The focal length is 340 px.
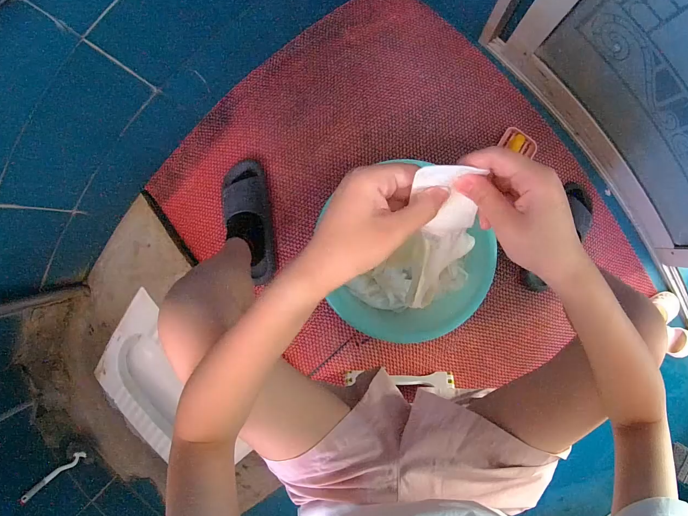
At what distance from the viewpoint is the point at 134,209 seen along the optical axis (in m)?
0.74

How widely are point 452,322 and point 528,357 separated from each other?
298 mm

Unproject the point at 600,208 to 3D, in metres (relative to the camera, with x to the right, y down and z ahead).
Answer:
(0.605, -0.136, 0.629)

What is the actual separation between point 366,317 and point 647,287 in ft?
2.47

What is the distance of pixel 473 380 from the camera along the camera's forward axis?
716 millimetres

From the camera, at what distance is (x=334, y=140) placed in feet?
2.36

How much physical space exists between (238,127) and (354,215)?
2.103ft

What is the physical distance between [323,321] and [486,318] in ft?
1.22

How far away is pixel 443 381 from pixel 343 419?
327 millimetres

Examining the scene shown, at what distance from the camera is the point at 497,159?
201 mm

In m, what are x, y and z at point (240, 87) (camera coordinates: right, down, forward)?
(-0.265, -0.411, 0.712)

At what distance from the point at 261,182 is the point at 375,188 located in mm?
571

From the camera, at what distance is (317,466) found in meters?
0.37

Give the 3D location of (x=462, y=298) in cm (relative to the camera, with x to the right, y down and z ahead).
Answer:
(21.9, 7.3, 59.0)

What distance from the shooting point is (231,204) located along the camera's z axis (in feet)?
2.36

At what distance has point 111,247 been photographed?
0.73 metres

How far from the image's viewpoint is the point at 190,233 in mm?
727

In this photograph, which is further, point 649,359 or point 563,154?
point 563,154

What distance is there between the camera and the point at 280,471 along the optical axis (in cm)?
37.3
